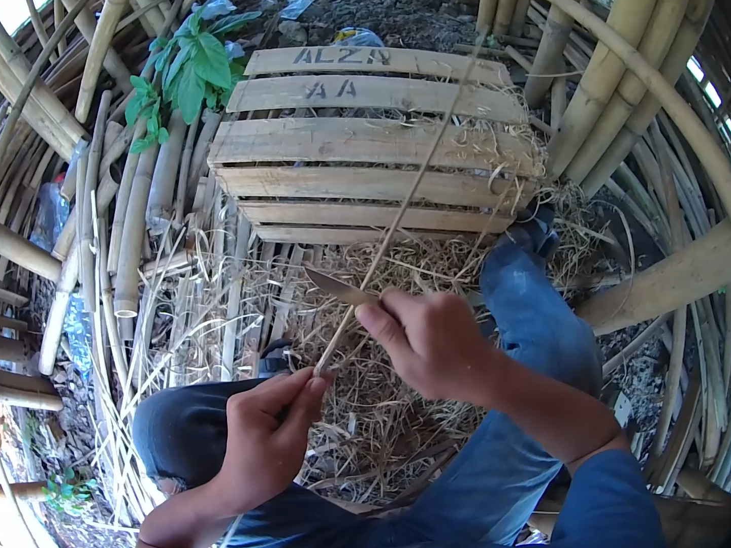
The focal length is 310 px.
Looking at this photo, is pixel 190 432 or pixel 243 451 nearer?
pixel 243 451

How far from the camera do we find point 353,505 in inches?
20.07

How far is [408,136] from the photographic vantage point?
1.582 ft

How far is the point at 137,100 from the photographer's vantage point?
2.376 ft

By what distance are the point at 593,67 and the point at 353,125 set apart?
590 millimetres

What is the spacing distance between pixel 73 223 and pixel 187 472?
100.3 cm

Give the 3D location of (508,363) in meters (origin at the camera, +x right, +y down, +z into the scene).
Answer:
(0.133, 0.084, 0.260)

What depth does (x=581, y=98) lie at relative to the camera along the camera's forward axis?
525 millimetres

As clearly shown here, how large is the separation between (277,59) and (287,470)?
714 mm

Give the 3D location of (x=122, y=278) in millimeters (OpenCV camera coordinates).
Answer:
(-649, 22, 651)

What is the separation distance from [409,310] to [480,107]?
1.521 ft

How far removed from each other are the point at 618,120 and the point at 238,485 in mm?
1004

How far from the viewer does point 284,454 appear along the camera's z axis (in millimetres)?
194

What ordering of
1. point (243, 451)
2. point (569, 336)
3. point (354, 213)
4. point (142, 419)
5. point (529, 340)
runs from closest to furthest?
point (243, 451) → point (142, 419) → point (569, 336) → point (529, 340) → point (354, 213)

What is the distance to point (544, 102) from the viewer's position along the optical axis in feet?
3.414

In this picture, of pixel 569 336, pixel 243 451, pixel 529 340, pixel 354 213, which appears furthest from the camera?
pixel 354 213

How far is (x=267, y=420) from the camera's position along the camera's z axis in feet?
0.675

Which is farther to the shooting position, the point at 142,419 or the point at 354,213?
the point at 354,213

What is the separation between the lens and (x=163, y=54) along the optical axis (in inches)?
28.94

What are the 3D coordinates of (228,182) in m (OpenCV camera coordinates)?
(-0.254, -0.169, 0.522)

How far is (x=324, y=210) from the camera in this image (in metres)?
0.617

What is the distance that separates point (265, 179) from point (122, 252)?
21.21 inches

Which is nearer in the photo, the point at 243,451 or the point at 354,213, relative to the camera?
the point at 243,451
